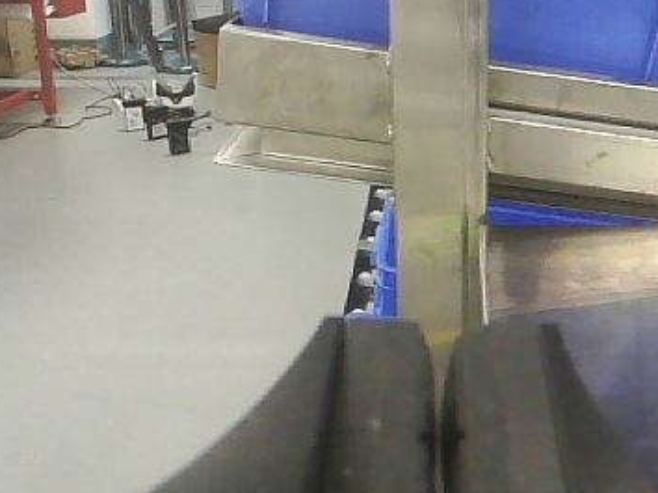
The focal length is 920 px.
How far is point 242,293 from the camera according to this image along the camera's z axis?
2.29 metres

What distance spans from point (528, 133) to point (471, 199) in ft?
0.20

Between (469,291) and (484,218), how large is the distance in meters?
0.05

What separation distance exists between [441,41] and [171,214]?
2.32 metres

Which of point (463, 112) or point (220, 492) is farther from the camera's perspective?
point (463, 112)

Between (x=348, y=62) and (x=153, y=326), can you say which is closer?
(x=348, y=62)

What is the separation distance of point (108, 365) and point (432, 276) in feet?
4.74

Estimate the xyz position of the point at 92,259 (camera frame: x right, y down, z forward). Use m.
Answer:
(-0.627, 0.031, 2.534)

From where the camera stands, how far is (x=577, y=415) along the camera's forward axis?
0.305 feet

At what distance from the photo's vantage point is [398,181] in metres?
0.62

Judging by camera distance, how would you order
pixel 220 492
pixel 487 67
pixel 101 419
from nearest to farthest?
pixel 220 492 → pixel 487 67 → pixel 101 419

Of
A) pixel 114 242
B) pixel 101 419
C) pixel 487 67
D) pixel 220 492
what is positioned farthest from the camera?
pixel 114 242

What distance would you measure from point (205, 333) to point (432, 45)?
1.58 m

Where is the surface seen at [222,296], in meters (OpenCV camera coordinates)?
(-0.256, 0.119, 2.274)

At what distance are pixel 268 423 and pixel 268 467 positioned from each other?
1.0cm

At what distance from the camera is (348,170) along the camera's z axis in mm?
679

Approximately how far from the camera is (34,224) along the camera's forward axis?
281.1 centimetres

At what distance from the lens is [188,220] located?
109.44 inches

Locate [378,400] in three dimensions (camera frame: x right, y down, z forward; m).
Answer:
(0.005, 0.016, 0.099)

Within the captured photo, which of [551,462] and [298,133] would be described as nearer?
[551,462]

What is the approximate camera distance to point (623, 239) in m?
0.59

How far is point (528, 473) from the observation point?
0.277 ft

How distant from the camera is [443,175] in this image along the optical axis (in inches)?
24.34
